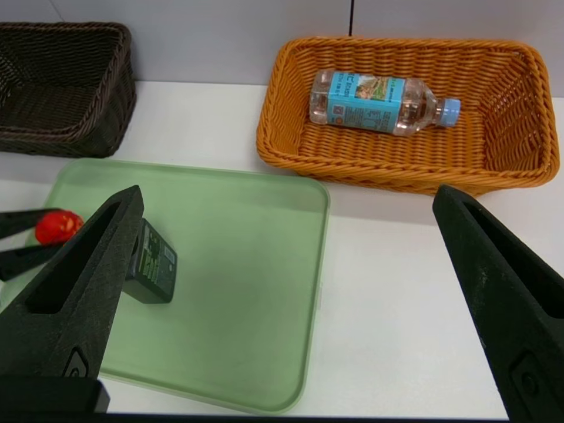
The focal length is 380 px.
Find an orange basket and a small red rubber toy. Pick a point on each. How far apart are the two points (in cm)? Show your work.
Orange basket: pixel (494, 153), depth: about 43.7 cm
Small red rubber toy: pixel (61, 222), depth: about 38.3 cm
Difference across the image: about 48.0 cm
Depth difference = 43.7 - 38.3 = 5.4 cm
Distance = sqrt(difference across the image^2 + depth difference^2) = sqrt(48.0^2 + 5.4^2) = 48.3 cm
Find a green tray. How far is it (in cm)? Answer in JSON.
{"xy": [212, 347], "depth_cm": 40.8}
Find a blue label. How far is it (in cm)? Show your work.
Position in the image: (364, 104)
Edge pixels: (328, 95), (400, 106)
Size in the image = sqrt((400 - 328)^2 + (106 - 95)^2) = 73 px
Real size: about 8.3 cm
Distance from the camera = focal length * real size / size in the image = 380 * 8.3 / 73 = 43.2 cm
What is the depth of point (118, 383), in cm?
40.7
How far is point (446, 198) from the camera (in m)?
0.10
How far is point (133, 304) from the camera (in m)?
0.45
